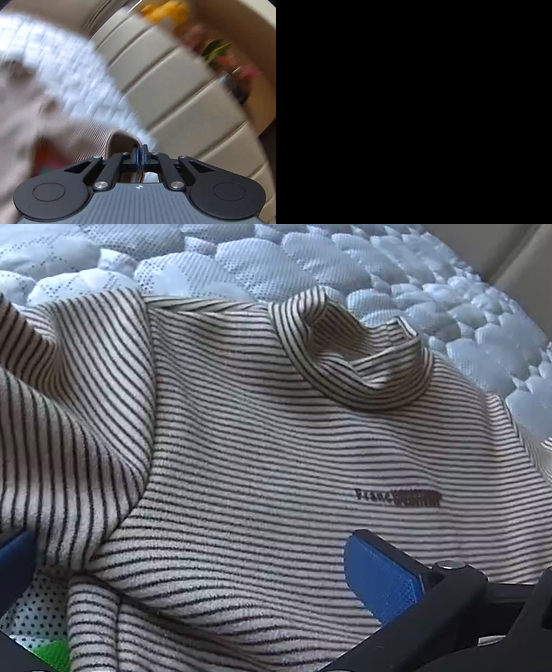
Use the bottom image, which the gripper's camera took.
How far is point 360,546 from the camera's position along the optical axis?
0.441ft

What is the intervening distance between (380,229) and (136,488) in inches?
17.13

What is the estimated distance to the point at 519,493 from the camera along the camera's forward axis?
0.932 ft

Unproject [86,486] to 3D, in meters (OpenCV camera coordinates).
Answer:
(-0.058, 0.012, 0.151)

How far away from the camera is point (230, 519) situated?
0.178 meters

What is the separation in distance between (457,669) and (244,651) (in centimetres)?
9.8

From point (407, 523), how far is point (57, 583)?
154 millimetres

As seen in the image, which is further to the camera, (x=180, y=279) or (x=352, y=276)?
(x=352, y=276)

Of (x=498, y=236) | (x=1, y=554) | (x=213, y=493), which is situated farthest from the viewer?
(x=498, y=236)

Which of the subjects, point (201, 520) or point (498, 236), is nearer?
point (201, 520)

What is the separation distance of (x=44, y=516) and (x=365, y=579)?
0.092 meters

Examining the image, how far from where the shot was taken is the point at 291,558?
7.34 inches

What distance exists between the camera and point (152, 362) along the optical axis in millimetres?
198

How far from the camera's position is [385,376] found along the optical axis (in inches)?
10.29

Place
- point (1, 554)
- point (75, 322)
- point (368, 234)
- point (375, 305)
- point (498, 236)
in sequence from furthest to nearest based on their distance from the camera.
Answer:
1. point (498, 236)
2. point (368, 234)
3. point (375, 305)
4. point (75, 322)
5. point (1, 554)

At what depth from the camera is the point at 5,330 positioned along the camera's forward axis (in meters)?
0.156

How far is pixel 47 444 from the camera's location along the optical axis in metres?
0.147

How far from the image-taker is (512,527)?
270 millimetres

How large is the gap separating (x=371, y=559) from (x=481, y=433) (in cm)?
19.8

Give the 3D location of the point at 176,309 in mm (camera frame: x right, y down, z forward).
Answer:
(-46, -65, 233)

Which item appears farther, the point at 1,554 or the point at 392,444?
the point at 392,444

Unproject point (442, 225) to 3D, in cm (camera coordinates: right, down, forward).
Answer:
(22.1, -27.4, 58.8)

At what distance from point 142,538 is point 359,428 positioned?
0.134 m
